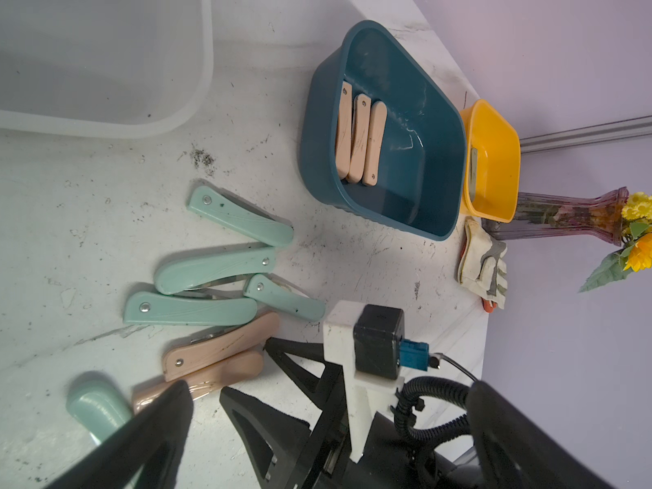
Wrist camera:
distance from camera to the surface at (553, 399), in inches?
approx. 24.3 in
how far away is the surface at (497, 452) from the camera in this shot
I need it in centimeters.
approx. 8.2 cm
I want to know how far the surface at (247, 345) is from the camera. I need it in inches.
approx. 9.9 in
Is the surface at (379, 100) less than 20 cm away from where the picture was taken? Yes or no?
no
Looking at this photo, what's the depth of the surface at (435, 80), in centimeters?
approx. 43.9 cm
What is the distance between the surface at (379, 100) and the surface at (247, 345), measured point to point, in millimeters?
approx. 303 mm
